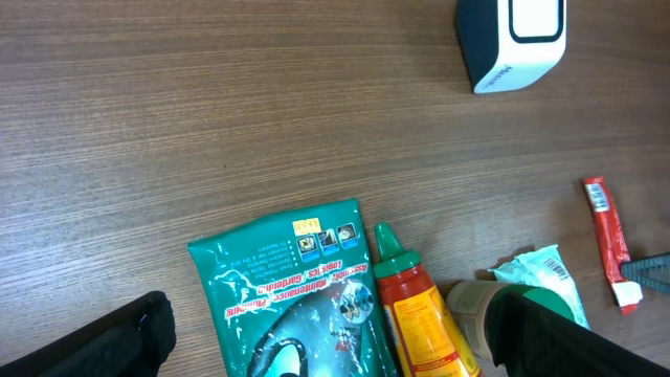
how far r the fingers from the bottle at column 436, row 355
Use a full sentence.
The Euclidean distance from the gripper fingertips to the bottle at column 436, row 355 is 19.7 cm.
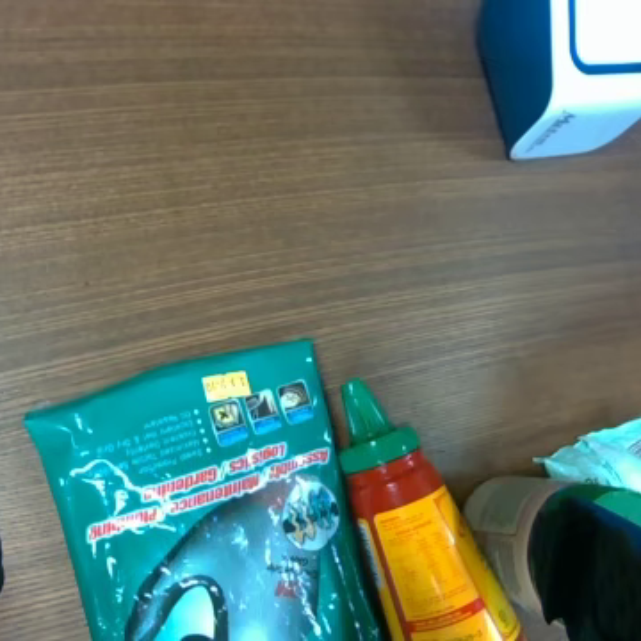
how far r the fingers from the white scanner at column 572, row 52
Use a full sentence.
The Euclidean distance from the gripper fingertips to the white scanner at column 572, row 52 is 33.2 cm.
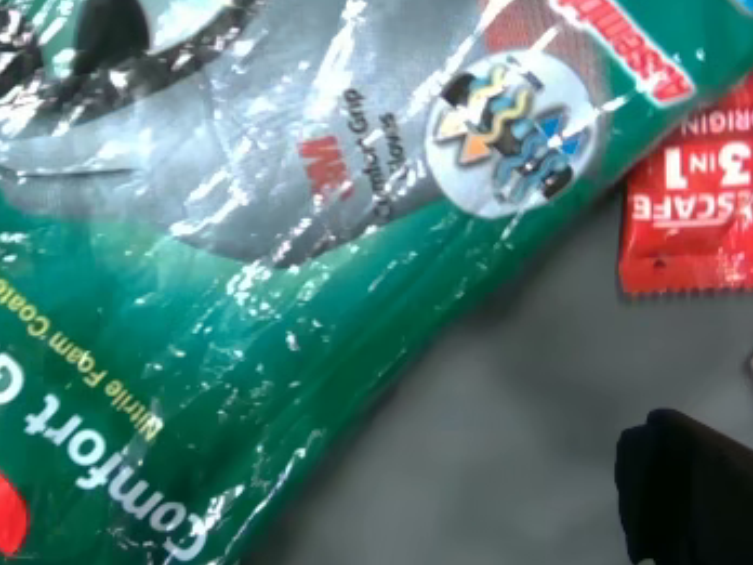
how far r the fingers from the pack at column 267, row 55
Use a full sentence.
The Euclidean distance from the gripper fingertips to the pack at column 267, row 55 is 7.3 cm.
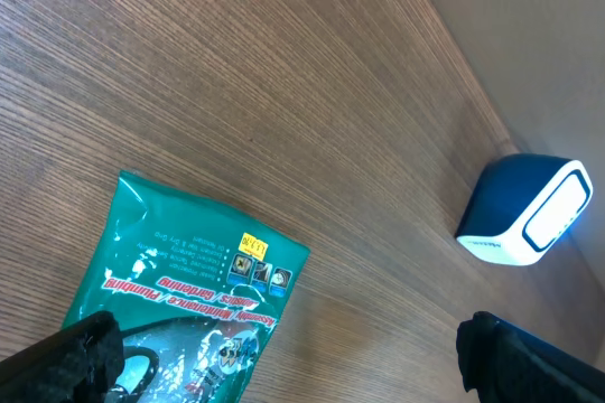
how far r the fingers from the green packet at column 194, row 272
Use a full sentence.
The Euclidean distance from the gripper fingertips to the green packet at column 194, row 272 is 13.8 cm.
